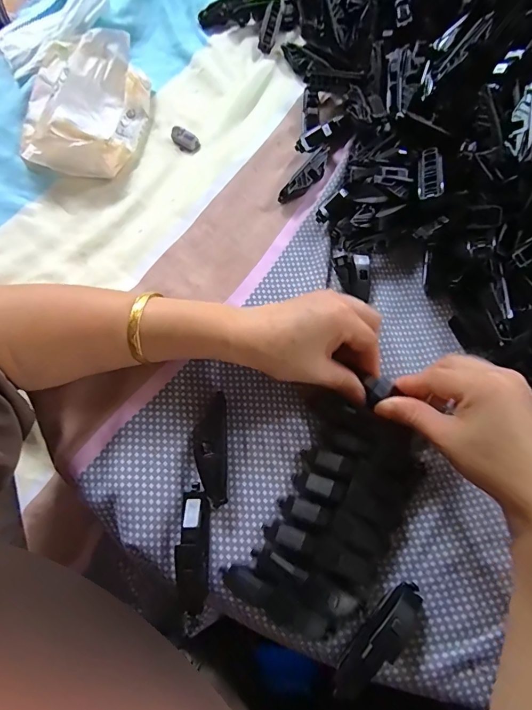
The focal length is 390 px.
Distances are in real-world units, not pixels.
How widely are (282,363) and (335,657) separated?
0.195m

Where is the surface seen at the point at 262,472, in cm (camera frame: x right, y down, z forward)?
(-0.3, 8.8, 28.9)

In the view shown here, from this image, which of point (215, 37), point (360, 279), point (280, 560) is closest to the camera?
point (280, 560)

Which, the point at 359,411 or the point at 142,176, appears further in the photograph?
the point at 142,176

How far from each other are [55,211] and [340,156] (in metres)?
0.290

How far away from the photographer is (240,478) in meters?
0.288

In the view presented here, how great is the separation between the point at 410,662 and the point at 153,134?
19.94 inches

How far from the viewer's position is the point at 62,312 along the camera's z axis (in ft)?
0.880

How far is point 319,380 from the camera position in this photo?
0.284 meters

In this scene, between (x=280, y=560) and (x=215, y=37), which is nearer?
(x=280, y=560)

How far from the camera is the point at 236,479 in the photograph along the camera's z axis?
28.8cm

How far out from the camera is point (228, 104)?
16.77 inches

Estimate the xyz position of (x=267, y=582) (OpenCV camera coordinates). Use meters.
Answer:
(0.001, 0.147, 0.250)

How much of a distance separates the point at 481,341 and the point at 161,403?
0.883 feet

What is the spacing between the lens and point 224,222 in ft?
1.205

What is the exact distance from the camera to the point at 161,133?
16.14 inches

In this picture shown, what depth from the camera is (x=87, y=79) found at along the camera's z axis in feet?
1.287

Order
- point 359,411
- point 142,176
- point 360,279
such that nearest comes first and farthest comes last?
point 359,411 → point 360,279 → point 142,176

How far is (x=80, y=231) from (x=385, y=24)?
16.17 inches

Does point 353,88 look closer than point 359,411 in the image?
No

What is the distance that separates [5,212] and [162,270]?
177 millimetres

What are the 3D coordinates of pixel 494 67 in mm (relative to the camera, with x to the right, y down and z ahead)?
(213, -267, 360)

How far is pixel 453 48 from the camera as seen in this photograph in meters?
0.381
